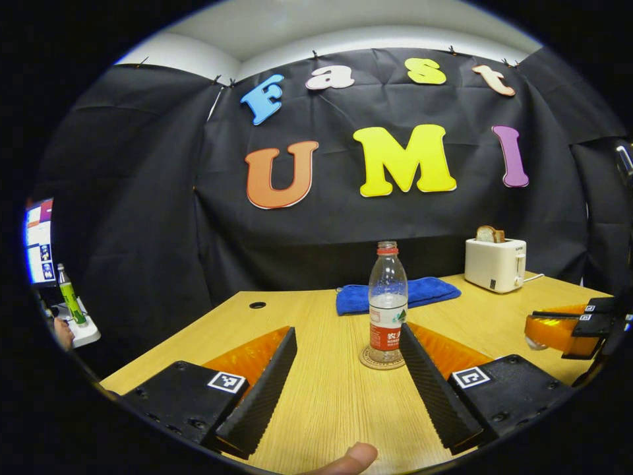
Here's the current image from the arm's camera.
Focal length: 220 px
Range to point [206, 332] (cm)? around 38.7 cm
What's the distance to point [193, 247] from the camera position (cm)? around 70.5 cm
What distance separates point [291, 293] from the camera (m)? around 0.663 m
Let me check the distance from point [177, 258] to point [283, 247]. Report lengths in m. around 0.413 m
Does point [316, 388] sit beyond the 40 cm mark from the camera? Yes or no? no
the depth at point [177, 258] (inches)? around 25.4 in
